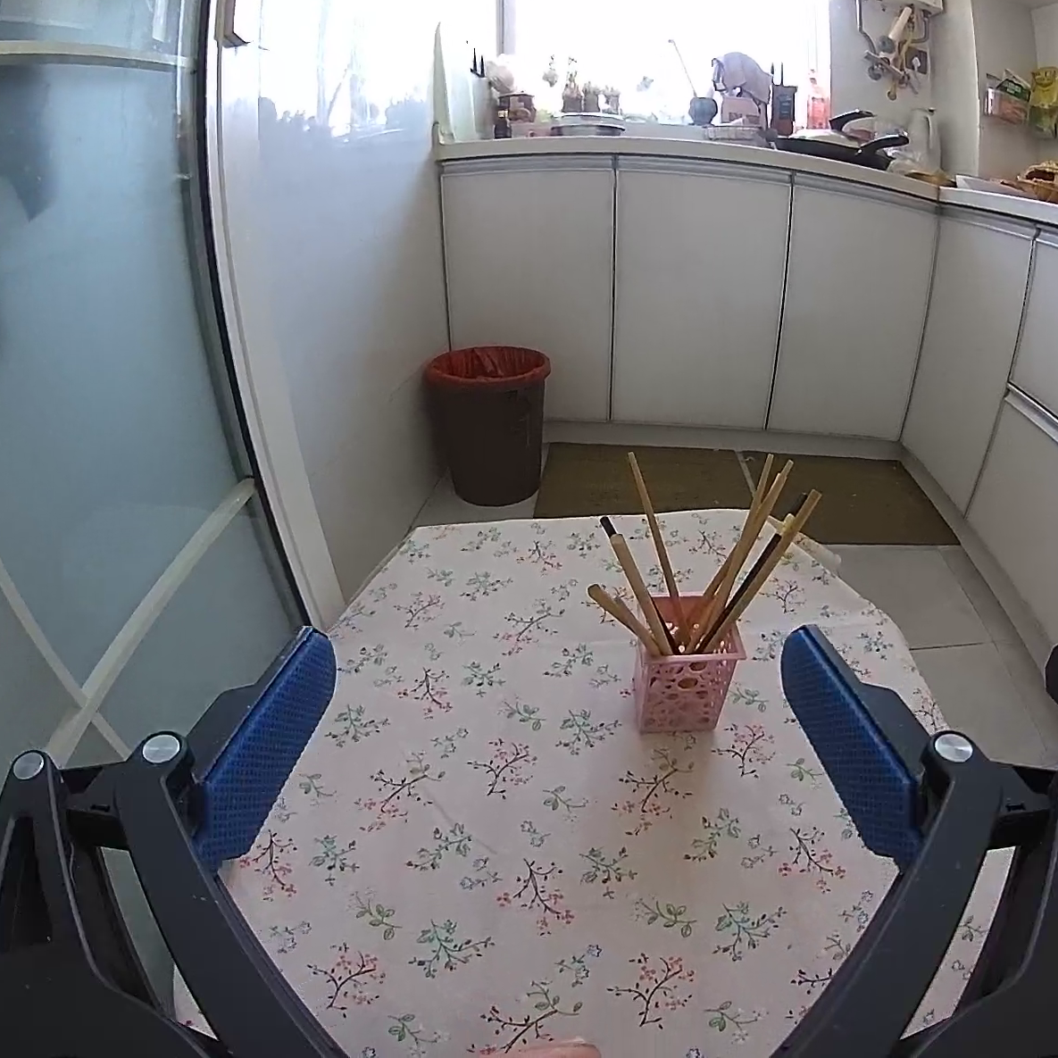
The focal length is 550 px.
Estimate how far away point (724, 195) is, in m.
1.06
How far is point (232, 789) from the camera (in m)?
0.07
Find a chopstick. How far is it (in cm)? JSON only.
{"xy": [603, 600], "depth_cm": 30.9}
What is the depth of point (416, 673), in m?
0.49
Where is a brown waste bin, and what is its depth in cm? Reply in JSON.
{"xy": [484, 395], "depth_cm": 106.6}
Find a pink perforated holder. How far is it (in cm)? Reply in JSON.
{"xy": [678, 693], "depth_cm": 40.2}
